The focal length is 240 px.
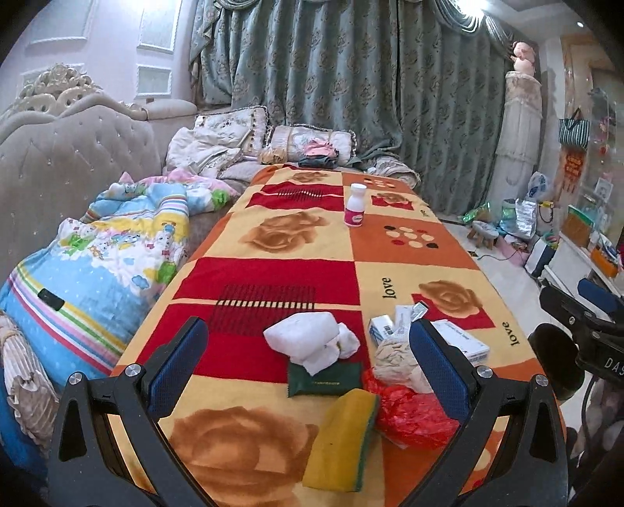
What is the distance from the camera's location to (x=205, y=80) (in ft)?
5.368

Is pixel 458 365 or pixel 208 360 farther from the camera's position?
pixel 208 360

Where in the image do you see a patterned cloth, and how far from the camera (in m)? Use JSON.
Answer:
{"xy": [281, 249], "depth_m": 0.495}

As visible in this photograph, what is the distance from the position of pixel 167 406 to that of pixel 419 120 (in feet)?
7.648

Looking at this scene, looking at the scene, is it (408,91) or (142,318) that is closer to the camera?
(142,318)

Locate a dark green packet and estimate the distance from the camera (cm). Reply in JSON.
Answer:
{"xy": [325, 380], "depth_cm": 24.5}

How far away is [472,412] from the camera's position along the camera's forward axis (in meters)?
0.047

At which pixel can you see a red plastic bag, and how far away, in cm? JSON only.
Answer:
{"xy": [410, 413], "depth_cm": 15.7}

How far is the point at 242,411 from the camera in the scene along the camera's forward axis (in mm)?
213

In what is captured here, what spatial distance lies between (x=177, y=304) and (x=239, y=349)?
13.7 cm

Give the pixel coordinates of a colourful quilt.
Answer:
[97,257]

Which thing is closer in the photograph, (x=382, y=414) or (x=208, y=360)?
(x=382, y=414)

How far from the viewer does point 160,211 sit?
0.713 meters

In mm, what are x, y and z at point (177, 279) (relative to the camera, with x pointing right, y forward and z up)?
(-242, 393, -45)

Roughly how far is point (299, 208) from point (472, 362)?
0.574 metres

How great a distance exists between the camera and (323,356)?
24.7 centimetres

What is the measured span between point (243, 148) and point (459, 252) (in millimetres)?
1646

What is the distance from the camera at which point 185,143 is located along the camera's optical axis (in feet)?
4.812

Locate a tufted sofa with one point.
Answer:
[70,155]

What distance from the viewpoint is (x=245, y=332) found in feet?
1.014

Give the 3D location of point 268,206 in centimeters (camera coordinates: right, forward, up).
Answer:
(-11.7, 67.0, 13.7)

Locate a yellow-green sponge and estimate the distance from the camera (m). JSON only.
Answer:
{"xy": [343, 440], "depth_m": 0.146}

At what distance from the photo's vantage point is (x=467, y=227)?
1980 mm
